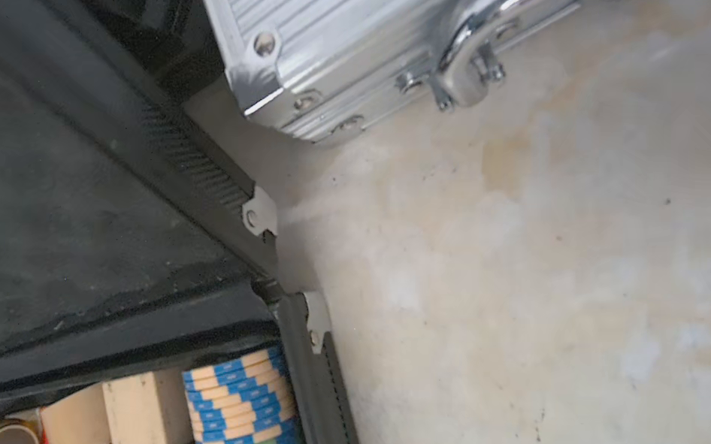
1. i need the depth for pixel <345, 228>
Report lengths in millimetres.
I'd say 196 millimetres.
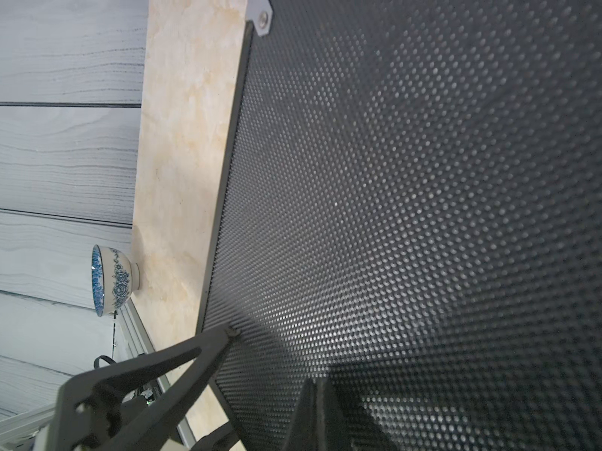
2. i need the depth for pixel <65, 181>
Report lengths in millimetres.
I'd say 490 millimetres.
